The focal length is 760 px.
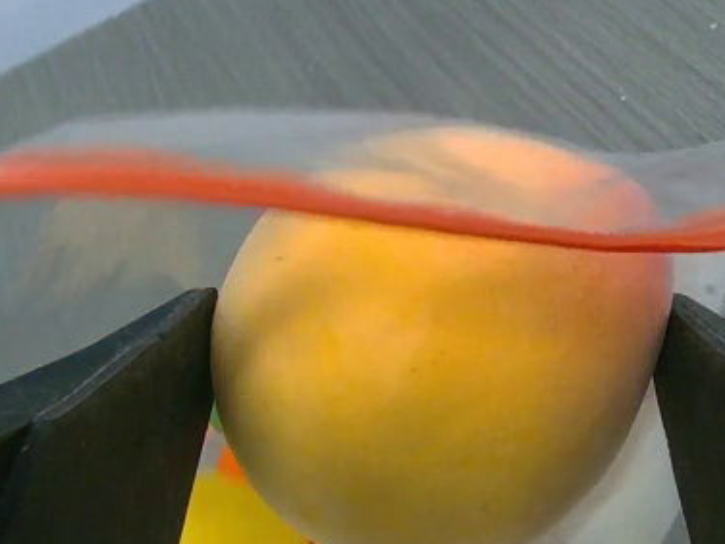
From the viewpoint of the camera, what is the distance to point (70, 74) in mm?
517

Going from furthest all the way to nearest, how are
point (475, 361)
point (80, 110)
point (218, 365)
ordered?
point (80, 110)
point (218, 365)
point (475, 361)

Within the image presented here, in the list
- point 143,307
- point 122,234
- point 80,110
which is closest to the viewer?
point 143,307

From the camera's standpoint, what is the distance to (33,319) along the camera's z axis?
418 millimetres

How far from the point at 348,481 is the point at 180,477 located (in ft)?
0.11

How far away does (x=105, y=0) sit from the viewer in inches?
23.40

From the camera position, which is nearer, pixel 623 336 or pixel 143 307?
pixel 623 336

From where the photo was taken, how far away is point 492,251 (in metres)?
0.11

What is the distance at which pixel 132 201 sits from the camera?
0.44m

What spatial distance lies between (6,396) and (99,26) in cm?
49.6

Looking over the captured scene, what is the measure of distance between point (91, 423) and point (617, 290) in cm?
7.7

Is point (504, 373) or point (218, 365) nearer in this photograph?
point (504, 373)

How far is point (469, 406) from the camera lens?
4.30 inches

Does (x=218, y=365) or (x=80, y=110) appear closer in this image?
(x=218, y=365)

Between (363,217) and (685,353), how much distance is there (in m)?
0.06

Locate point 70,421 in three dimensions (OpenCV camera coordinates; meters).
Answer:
(-0.034, 0.018, 0.095)

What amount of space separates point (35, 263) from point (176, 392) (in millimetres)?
342

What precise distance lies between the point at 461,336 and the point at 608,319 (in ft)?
0.08

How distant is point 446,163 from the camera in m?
0.12

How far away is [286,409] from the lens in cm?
11.7

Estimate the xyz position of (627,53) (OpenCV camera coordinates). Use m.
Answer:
(0.148, -0.122, 0.404)

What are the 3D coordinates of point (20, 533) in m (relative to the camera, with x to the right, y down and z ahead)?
(-0.036, 0.027, 0.086)

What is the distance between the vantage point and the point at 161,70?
49.5 centimetres
